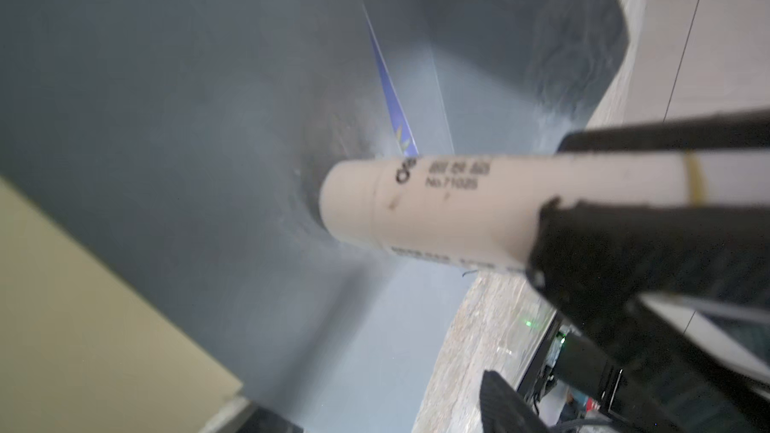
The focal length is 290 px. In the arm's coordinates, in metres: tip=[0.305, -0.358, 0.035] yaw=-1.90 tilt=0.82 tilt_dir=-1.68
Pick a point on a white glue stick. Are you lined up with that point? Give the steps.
White glue stick: pixel (450, 209)
Spot straight below the gripper: (352, 354)
Gap right in the image ≈ -0.006 m, ignoring height (the point only appears right of the landing spot because of the viewpoint)
Gap up in the image ≈ 0.062 m
Image right, in the arm's axes = (cos(yaw), sin(yaw)) = (cos(-1.90), sin(-1.90)) = (-0.323, -0.946)
Image up, in the arm's axes = (-sin(yaw), cos(yaw)) = (0.946, -0.323)
Move = gap right · image right + gap up · image up = -0.006 · (-0.323, -0.946) + 0.062 · (0.946, -0.323) = (0.061, -0.014) m
Goal = tip + move = (0.305, -0.358) + (0.061, -0.014) = (0.366, -0.372) m
Length of the move = √(0.061² + (-0.014)²) = 0.063 m
Lined up (within 0.02 m)? 0.063 ≥ 0.02, so no
